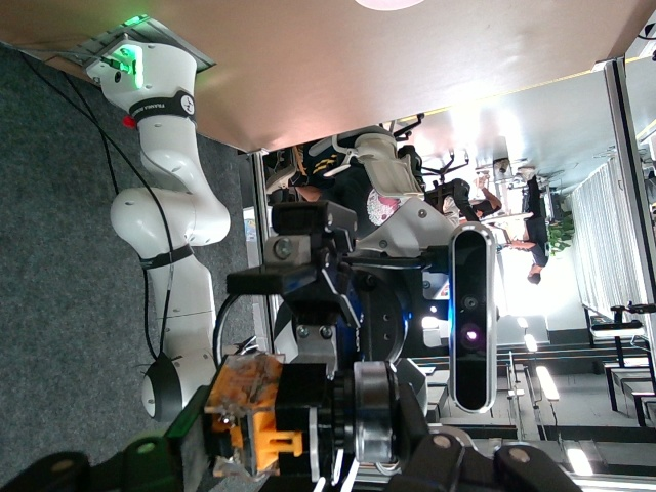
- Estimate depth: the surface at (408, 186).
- 237.9 centimetres.
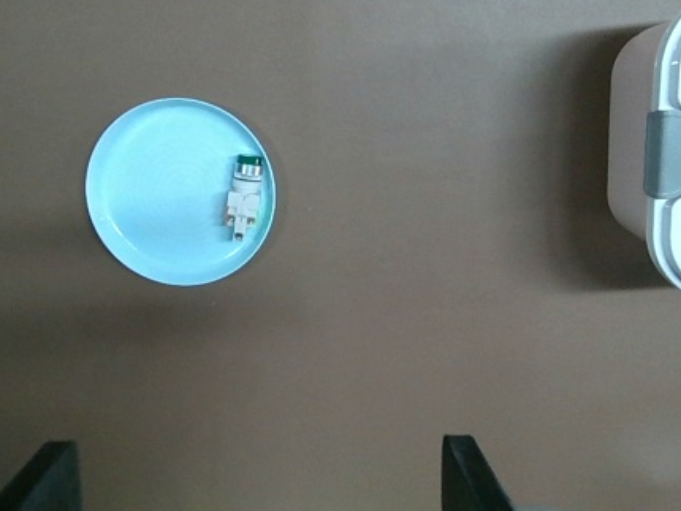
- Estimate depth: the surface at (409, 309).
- 64.3 centimetres.
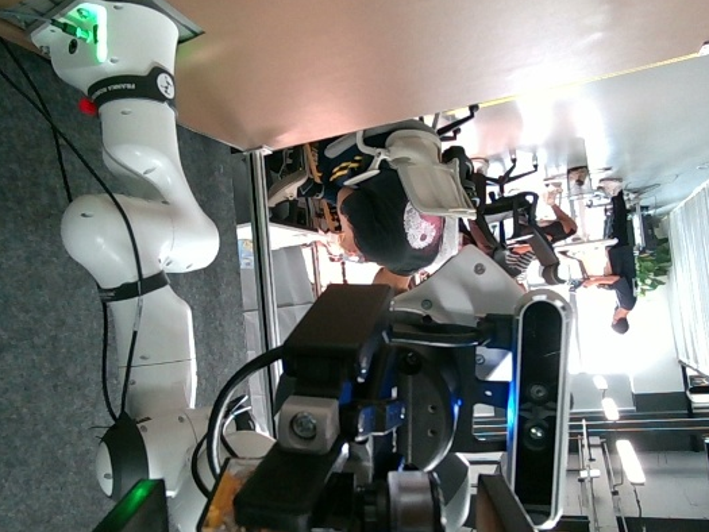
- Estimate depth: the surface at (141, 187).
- 81.0 centimetres.
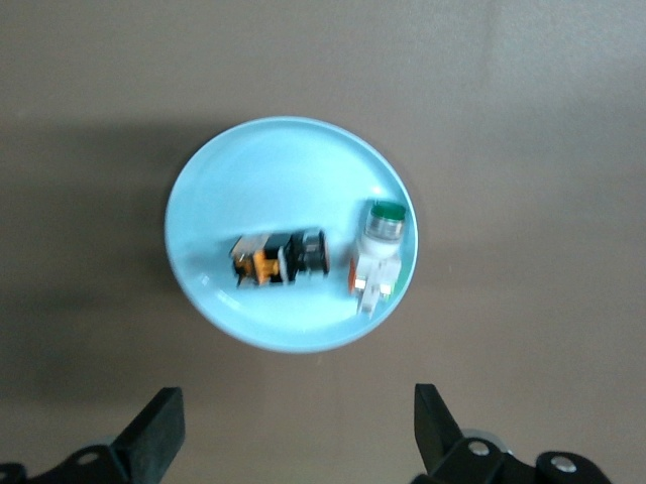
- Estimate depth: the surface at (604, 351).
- 33.2 centimetres.
